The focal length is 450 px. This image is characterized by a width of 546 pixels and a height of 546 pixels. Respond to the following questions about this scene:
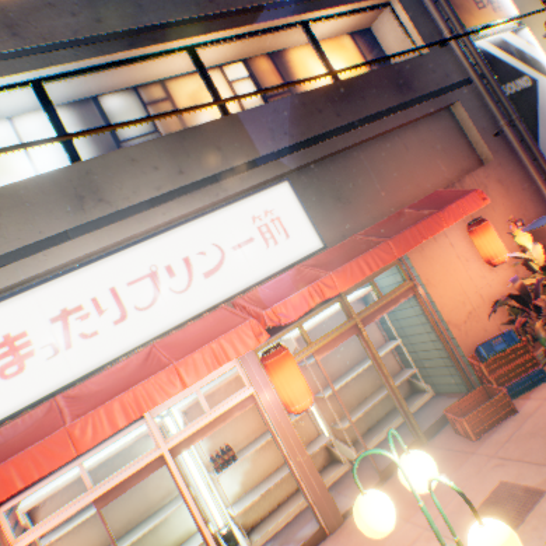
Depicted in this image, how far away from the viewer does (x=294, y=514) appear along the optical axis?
8.15 metres

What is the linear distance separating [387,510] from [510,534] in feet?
2.51

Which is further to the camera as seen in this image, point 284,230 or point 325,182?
point 325,182

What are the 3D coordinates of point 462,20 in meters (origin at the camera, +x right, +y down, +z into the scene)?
(4.79, -6.41, 10.90)

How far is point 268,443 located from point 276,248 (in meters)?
3.76

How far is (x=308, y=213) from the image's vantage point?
8340 millimetres

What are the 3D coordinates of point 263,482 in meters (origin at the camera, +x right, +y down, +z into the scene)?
(-0.17, 3.76, 8.41)

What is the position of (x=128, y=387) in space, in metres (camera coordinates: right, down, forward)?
(-1.82, 1.41, 5.72)

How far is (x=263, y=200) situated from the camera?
26.4 ft

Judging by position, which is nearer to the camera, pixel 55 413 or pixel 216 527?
pixel 55 413

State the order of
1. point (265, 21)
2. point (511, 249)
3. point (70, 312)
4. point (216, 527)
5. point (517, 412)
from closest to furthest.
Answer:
point (70, 312), point (517, 412), point (216, 527), point (265, 21), point (511, 249)

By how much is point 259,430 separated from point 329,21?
9035 mm

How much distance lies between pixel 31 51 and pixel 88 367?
4.99 meters

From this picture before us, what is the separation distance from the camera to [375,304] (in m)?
8.34

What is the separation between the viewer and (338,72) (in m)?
3.92

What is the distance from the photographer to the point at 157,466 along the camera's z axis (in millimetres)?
6413

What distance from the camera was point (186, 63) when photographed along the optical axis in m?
8.68

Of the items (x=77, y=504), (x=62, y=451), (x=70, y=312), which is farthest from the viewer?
(x=70, y=312)

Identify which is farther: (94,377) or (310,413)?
(310,413)

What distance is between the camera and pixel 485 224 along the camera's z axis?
28.3 ft

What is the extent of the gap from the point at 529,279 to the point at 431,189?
2657 millimetres

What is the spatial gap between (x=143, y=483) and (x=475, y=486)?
5197 millimetres

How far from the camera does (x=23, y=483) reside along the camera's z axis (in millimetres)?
4824
